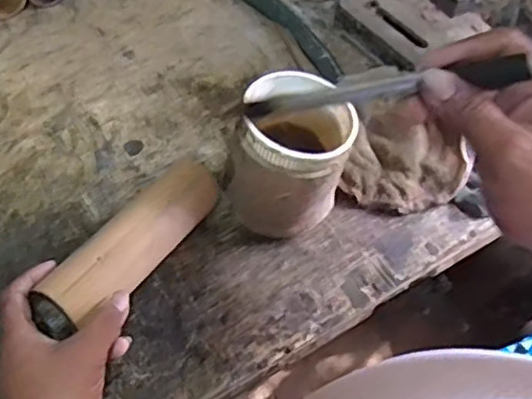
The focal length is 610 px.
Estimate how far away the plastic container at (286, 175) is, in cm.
54.7
